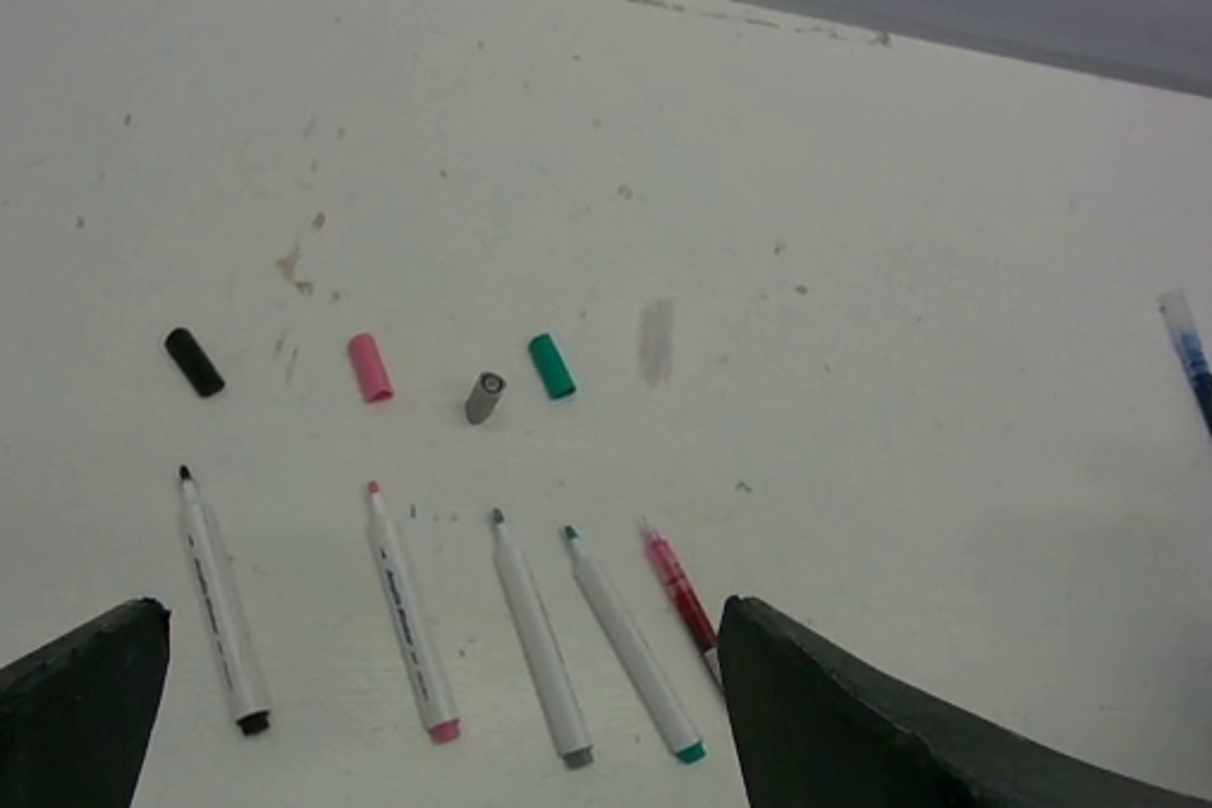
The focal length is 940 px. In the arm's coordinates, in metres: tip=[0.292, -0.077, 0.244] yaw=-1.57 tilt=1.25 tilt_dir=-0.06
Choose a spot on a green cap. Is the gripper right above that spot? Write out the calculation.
Green cap: at (543, 350)
Going straight down, the gripper lands at: (356, 752)
Error right in the picture ≈ 0.076 m
Error up in the picture ≈ 0.184 m
Picture right, in the arm's axes = (cos(yaw), sin(yaw)) = (cos(-1.57), sin(-1.57)) = (0.001, -1.000)
Picture up, in the arm's axes = (-sin(yaw), cos(yaw)) = (1.000, 0.001)
Move = error right · picture right + error up · picture up = 0.076 · (0.001, -1.000) + 0.184 · (1.000, 0.001) = (0.184, -0.076) m
Goal = tip + move = (0.292, -0.077) + (0.184, -0.076) = (0.476, -0.153) m
Length of the move = √(0.184² + (-0.076)²) = 0.199 m
Lined up (within 0.02 m)? 0.199 ≥ 0.02, so no
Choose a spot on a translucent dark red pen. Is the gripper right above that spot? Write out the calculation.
Translucent dark red pen: at (660, 548)
Going straight down, the gripper lands at: (356, 752)
Error right in the picture ≈ 0.129 m
Error up in the picture ≈ 0.091 m
Picture right, in the arm's axes = (cos(yaw), sin(yaw)) = (cos(-1.57), sin(-1.57)) = (0.001, -1.000)
Picture up, in the arm's axes = (-sin(yaw), cos(yaw)) = (1.000, 0.001)
Move = error right · picture right + error up · picture up = 0.129 · (0.001, -1.000) + 0.091 · (1.000, 0.001) = (0.091, -0.129) m
Goal = tip + move = (0.292, -0.077) + (0.091, -0.129) = (0.383, -0.206) m
Length of the move = √(0.091² + (-0.129)²) = 0.158 m
Lined up (within 0.02 m)? 0.158 ≥ 0.02, so no
